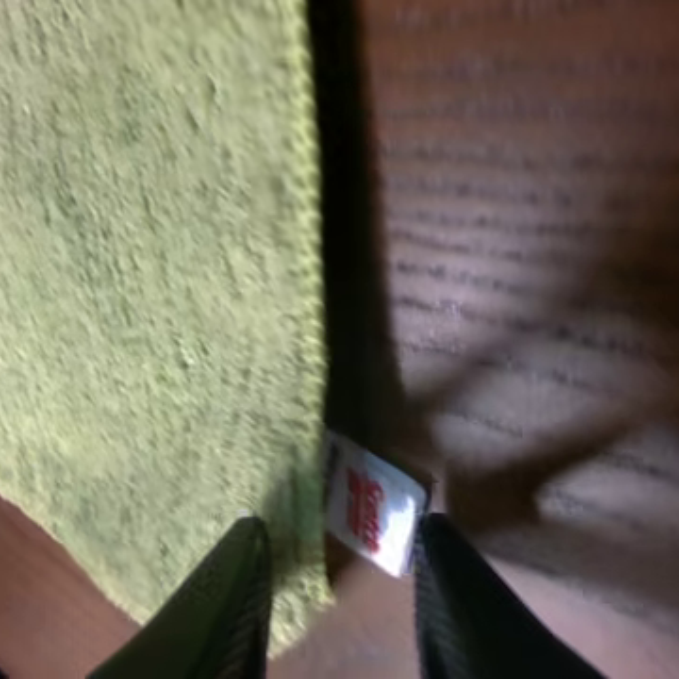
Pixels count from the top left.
Question: To move the cloth at pixel (29, 168) to the centre of the picture, should it be slid left or right?
Answer: right

Question: Would turning the camera to the right make the cloth at pixel (29, 168) drift toward the edge of the frame?
Answer: yes

